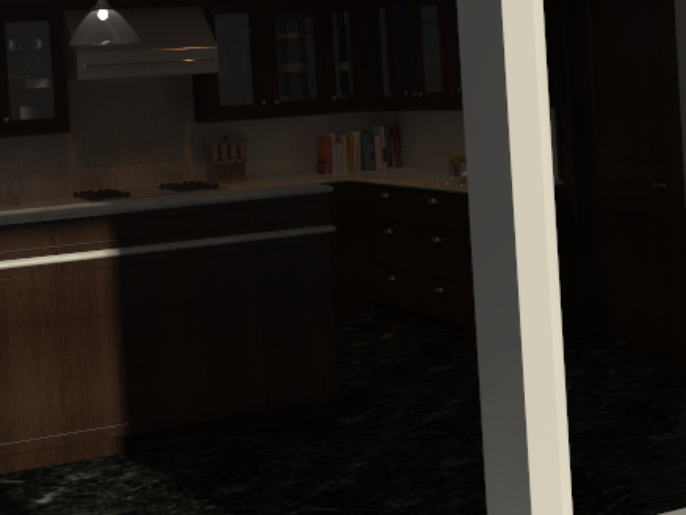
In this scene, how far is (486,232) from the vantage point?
8.10ft

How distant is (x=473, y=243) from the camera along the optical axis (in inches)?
99.0

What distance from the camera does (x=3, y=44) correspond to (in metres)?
8.70

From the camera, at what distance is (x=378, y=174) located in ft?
31.1

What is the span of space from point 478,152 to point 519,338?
1.10 feet

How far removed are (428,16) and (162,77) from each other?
1929 mm

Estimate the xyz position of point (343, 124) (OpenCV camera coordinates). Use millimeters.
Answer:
(6, -971, 10023)

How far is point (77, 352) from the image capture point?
603cm

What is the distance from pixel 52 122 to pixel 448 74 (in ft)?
8.39

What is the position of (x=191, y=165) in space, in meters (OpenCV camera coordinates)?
(-1.05, -0.64, 9.59)

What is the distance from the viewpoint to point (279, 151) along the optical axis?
9.84 meters

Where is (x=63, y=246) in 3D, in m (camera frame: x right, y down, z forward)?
(-1.19, -0.05, 5.95)

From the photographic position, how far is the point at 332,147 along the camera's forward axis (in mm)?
9805

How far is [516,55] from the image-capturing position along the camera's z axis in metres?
2.35

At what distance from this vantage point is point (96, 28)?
608cm
